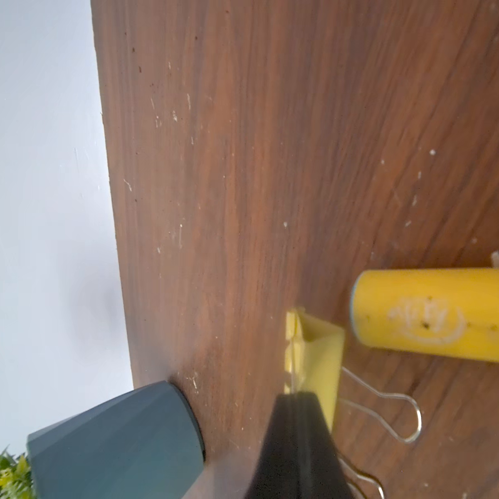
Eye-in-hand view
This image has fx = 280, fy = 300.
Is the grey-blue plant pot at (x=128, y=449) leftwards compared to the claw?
yes
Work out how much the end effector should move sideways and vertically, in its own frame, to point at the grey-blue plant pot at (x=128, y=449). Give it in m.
left 0.140 and down 0.168
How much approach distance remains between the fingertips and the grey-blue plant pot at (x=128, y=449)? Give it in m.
0.084
